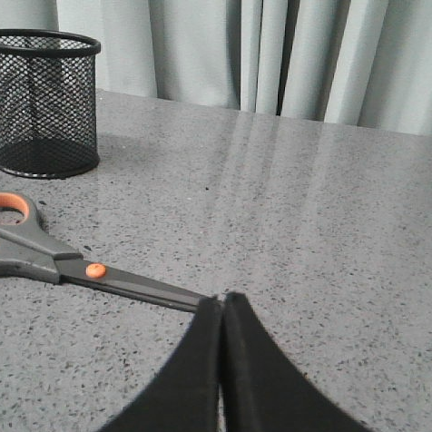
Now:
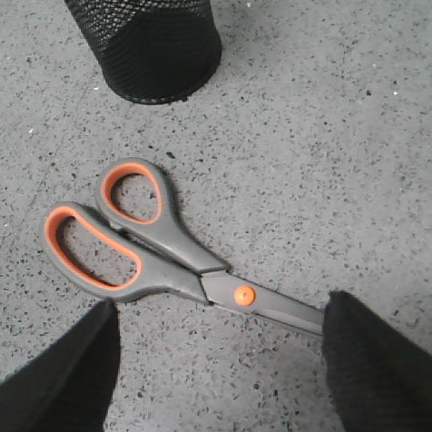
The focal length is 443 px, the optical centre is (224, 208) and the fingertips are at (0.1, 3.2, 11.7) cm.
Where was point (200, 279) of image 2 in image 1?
[54, 260]
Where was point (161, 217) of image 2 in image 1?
[25, 221]
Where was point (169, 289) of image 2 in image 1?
[20, 263]
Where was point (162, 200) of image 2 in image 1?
[30, 212]
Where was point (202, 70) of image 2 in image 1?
[81, 165]
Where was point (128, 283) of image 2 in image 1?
out of view
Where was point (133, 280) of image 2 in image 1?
out of view
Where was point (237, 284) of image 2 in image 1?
[90, 263]
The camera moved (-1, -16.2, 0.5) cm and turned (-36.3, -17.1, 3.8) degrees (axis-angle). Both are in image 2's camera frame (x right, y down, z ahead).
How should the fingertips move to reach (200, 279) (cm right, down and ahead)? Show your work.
In image 1: (54, 260)
Lens distortion: small
With the camera's turn undone = (54, 260) rotated by (36.3, 17.1, -3.8) degrees = (180, -31)
Disparity in y = -31 - 279 = -310 px
Pixels from centre = -31 - 208 = -239 px
Depth = (focal length × move down - pixels from centre × move ahead) / disparity = (443 × (-16.2) - (-239) × 0.5) / (-310) = (-7176.6 - (-119.5)) / (-310) = -7057.1 / (-310) = 22.8 cm
Right of the camera = (x - centre x) × depth / focal length = (200 - 224) × 22.8 / 443 = -1.2 cm
Down from the camera = (y - centre y) × depth / focal length = (279 - 208) × 22.8 / 443 = 3.7 cm
Offset = (right, down, depth) - fingertips = (-1.2, 3.7, 22.8) - (0.1, 3.2, 11.7) = (-1.3, 0.5, 11.1) cm
Between the fingers? no
